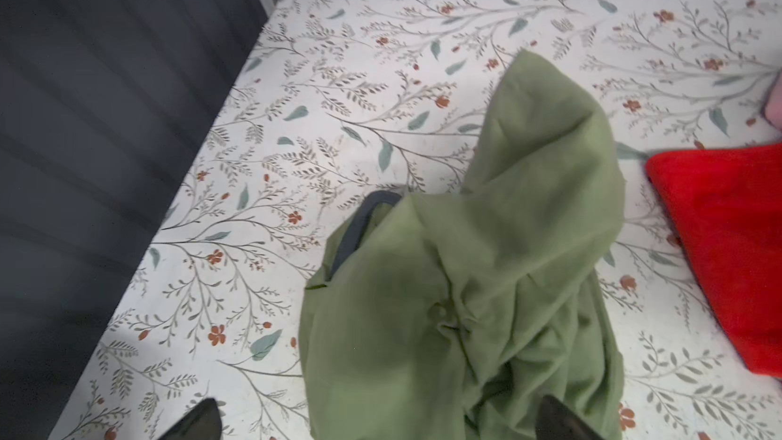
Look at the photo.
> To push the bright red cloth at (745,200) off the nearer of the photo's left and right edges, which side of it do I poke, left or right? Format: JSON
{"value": "left"}
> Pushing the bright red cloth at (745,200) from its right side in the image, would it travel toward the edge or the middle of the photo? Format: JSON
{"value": "the middle"}
